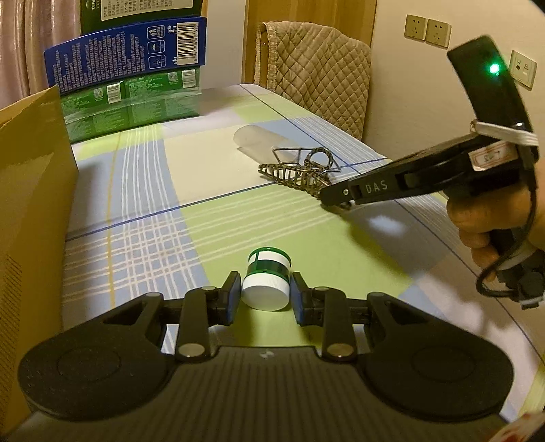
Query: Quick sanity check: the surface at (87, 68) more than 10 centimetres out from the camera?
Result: yes
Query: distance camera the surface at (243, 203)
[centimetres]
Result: I'd say 25.3 centimetres.
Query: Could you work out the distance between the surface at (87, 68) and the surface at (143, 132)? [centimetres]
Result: Approximately 16.0 centimetres.
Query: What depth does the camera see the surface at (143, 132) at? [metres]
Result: I'd estimate 0.376 metres.
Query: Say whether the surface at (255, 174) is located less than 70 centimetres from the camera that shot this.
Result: yes
